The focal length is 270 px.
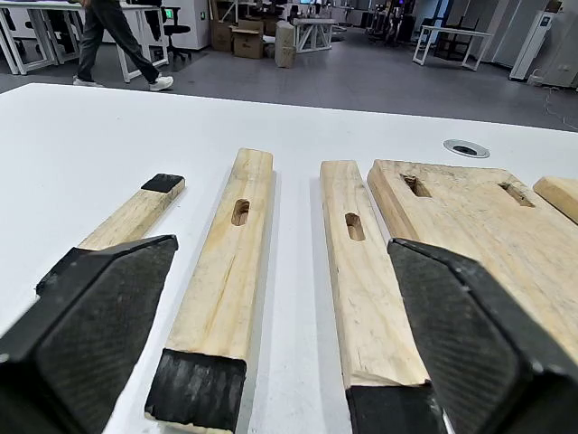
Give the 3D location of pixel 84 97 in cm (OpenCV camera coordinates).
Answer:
(-31.8, -20.7, 42.1)

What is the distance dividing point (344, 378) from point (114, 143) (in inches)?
13.41

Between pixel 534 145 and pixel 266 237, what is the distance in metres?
0.47

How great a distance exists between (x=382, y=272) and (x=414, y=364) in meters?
0.05

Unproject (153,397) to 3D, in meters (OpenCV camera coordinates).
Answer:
(-0.048, 0.059, 0.097)

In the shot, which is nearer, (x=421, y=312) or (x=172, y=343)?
(x=421, y=312)

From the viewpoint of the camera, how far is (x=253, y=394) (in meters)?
0.12

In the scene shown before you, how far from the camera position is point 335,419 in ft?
0.40

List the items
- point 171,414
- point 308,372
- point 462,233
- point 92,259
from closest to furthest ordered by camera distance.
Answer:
1. point 92,259
2. point 171,414
3. point 308,372
4. point 462,233

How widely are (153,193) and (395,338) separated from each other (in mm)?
198

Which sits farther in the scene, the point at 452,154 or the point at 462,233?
the point at 452,154

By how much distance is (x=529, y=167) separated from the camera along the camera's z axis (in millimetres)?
356

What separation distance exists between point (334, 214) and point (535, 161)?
35.8cm

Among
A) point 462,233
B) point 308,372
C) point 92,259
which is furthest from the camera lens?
point 462,233

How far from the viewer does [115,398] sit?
0.06m

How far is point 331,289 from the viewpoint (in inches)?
6.93

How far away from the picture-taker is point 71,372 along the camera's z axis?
0.163ft

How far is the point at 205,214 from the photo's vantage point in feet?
0.74

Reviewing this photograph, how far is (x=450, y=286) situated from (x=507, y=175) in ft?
0.91

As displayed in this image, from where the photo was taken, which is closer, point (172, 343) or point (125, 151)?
point (172, 343)

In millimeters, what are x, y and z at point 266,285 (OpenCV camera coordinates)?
(-15, 34, 173)

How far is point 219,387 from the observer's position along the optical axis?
0.10 meters

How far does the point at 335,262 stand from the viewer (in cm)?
16.4
